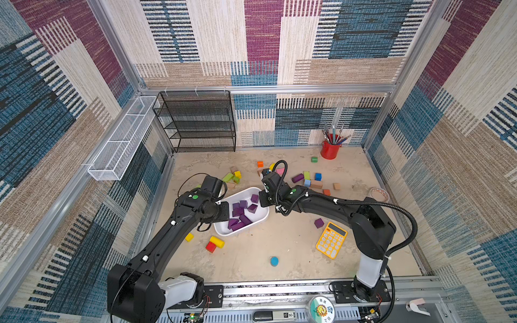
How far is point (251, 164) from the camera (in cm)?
116.0
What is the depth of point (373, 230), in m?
0.484
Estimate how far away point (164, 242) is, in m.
0.460
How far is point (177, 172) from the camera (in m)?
1.133
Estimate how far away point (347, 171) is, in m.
1.114
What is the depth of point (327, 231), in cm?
88.8
